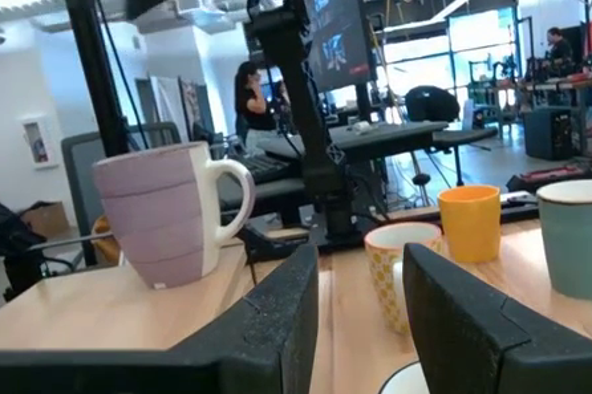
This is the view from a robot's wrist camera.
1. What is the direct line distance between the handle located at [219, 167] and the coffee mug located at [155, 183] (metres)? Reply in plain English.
Roughly 0.049 meters.
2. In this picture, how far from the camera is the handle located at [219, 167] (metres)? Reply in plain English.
It's about 0.334 meters away.
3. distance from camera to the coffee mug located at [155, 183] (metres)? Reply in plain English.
Roughly 0.306 meters.
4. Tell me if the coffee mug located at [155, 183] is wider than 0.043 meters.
Yes.
